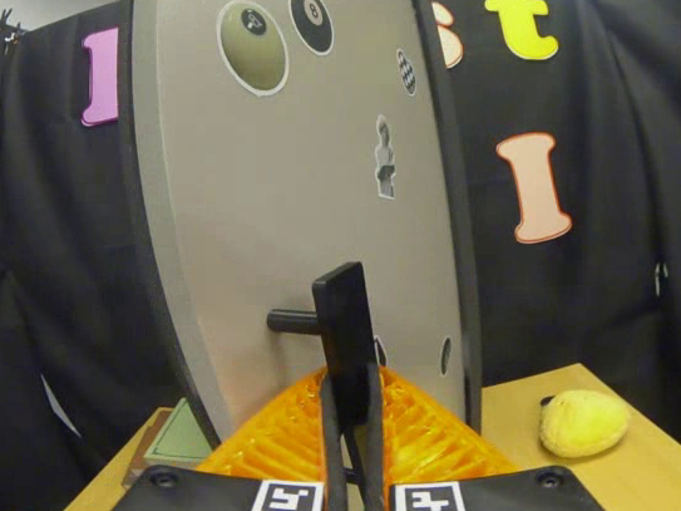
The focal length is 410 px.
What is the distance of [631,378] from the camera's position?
2.825 feet

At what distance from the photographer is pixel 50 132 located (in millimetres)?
859

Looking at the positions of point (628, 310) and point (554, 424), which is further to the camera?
point (628, 310)

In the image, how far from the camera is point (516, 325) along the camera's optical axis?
0.946 meters

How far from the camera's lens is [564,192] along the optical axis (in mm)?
898

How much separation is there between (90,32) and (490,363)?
1.545m

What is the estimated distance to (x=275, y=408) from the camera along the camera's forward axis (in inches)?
4.40

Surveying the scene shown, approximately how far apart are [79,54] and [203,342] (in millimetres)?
1220

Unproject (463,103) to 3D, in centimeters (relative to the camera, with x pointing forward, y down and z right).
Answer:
(86.5, -40.8, 29.6)

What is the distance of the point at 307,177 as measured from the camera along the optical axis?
167 millimetres

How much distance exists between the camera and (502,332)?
0.944 meters

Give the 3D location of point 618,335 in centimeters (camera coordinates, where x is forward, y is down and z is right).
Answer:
(88.8, 28.0, 75.1)

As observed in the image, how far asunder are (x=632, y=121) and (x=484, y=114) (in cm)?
42.0

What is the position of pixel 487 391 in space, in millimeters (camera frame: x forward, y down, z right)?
(887, 387, 350)

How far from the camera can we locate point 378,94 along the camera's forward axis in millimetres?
247

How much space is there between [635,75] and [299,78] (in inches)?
41.71

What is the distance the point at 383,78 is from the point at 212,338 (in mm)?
230

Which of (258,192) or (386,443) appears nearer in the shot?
(386,443)

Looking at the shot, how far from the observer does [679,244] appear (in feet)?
2.335

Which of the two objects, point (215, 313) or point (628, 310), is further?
point (628, 310)

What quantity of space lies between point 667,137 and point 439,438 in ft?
3.411

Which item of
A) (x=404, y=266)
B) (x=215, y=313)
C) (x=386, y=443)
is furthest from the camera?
(x=404, y=266)

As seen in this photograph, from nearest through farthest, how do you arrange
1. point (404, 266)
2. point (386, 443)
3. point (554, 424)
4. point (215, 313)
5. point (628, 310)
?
point (386, 443), point (215, 313), point (404, 266), point (554, 424), point (628, 310)
